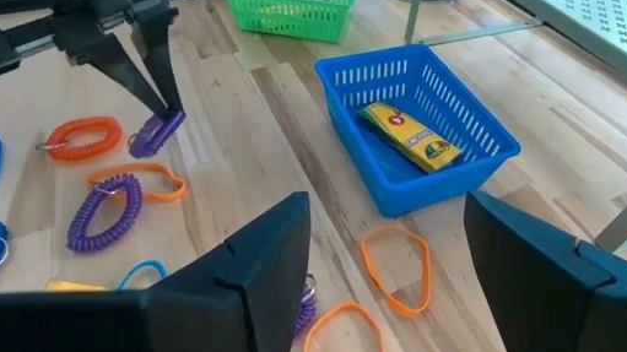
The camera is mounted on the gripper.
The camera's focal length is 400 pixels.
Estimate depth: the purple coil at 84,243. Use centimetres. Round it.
about 27 centimetres
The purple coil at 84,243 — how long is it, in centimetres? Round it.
about 6 centimetres
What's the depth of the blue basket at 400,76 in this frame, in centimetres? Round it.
about 39 centimetres
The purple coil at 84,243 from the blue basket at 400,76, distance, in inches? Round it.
about 12 inches
